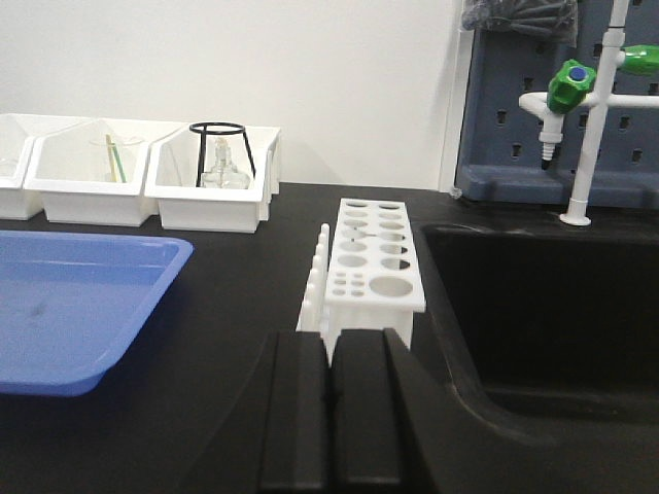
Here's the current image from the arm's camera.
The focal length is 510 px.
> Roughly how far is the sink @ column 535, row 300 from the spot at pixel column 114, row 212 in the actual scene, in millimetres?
628mm.
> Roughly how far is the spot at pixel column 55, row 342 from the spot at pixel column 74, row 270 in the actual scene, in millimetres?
149mm.
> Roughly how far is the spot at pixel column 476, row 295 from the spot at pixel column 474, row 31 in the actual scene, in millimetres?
433mm.
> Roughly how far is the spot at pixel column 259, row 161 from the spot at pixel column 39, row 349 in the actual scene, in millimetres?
356mm.
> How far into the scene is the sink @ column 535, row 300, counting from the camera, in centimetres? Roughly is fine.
78cm.
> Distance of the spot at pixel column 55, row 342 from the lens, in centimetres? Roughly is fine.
44cm.
